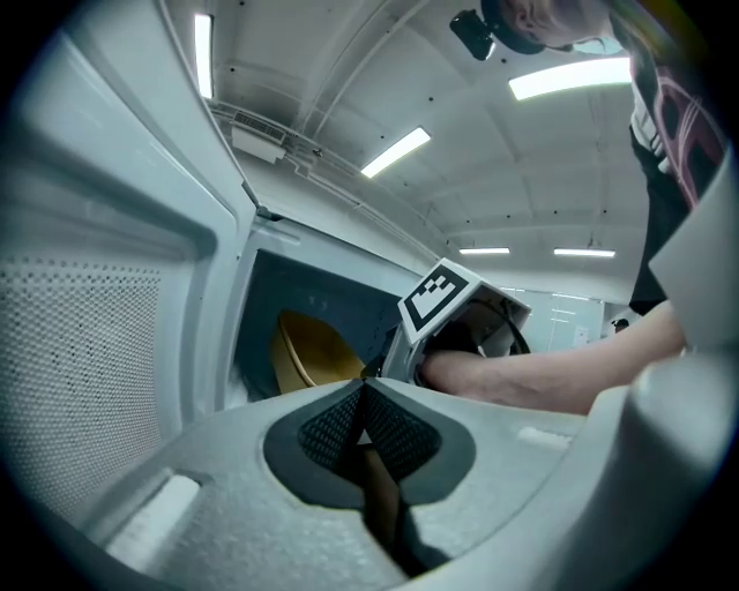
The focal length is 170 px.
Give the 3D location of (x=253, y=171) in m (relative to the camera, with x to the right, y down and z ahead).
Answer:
(-2.199, -2.344, 2.565)

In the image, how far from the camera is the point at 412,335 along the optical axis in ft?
0.409

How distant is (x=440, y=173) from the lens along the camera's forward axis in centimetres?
293.4

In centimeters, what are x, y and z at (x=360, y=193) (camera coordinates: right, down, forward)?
(-16.4, -216.1, 343.9)

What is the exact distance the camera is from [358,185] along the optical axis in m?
3.381

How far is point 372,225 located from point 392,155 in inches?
82.61

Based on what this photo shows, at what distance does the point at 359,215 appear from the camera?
382.6cm

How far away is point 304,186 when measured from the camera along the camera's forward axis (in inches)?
122.35

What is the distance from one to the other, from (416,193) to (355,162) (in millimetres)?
1589

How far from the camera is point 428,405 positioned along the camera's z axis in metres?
0.072

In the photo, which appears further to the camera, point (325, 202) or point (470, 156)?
point (325, 202)

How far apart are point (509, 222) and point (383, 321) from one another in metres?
4.782

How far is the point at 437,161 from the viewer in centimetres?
266.2

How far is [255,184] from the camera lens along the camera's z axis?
2.643 metres

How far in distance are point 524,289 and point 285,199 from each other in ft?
19.610

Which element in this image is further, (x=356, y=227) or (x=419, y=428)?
(x=356, y=227)

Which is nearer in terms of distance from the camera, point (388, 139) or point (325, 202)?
point (388, 139)
